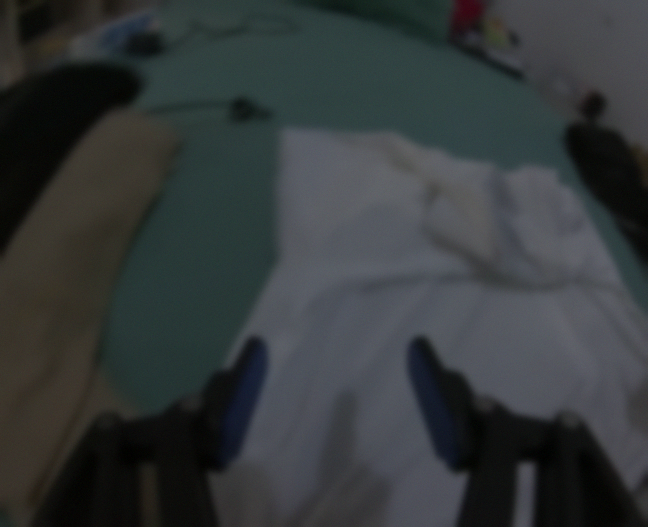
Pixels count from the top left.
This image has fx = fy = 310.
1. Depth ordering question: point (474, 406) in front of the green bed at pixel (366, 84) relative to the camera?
Yes.
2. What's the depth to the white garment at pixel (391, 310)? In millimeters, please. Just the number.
203
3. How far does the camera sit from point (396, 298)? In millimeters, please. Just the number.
208
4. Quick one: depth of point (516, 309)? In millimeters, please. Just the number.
232
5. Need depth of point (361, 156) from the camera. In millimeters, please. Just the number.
278
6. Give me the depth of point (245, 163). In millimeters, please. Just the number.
258
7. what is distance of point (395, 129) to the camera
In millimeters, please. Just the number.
354
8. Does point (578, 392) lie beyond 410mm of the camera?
No.
